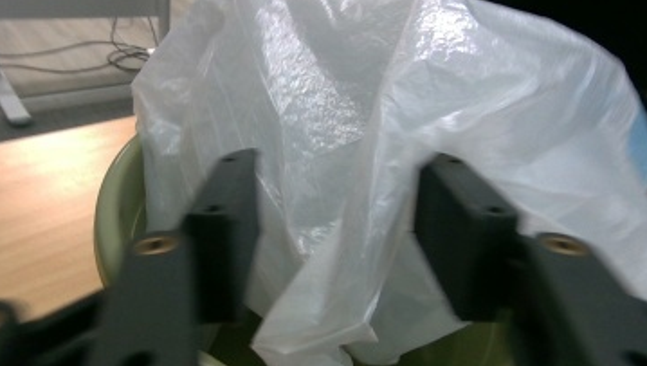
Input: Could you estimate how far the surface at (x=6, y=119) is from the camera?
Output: Somewhere near 1409 millimetres.
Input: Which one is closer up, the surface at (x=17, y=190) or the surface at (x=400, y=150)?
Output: The surface at (x=400, y=150) is in front.
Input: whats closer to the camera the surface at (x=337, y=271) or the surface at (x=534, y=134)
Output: The surface at (x=337, y=271) is nearer the lens.
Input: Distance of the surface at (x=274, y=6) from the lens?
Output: 157 millimetres.
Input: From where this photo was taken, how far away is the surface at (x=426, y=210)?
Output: Depth: 98 millimetres.
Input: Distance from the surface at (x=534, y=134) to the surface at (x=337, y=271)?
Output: roughly 85 millimetres
